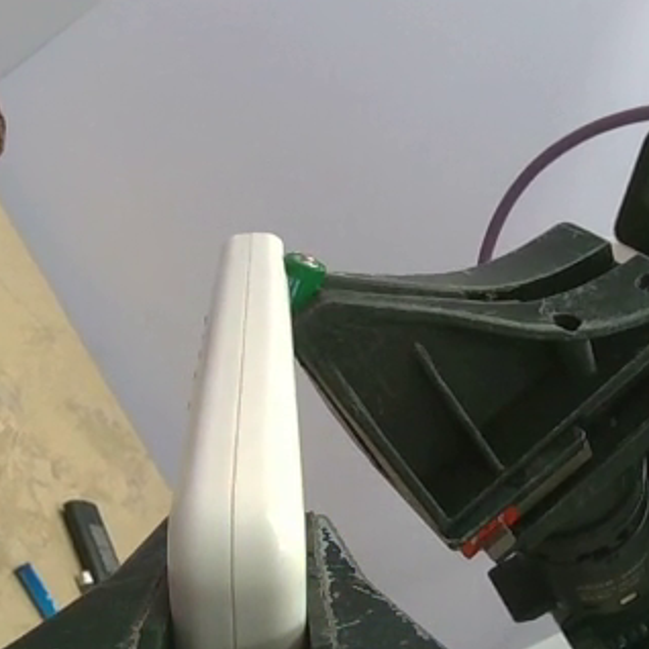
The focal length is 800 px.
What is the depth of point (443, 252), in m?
0.826
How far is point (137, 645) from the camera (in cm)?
8.5
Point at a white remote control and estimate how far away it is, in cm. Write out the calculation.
Location: (235, 537)
Edge pixels: (170, 526), (305, 526)
Apparent size = 305 - 170 = 135 px
Actual size ≈ 1.6 cm
Distance from the camera = focal length × actual size / apparent size = 800 × 1.6 / 135 = 9.5 cm
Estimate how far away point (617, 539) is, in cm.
27.9
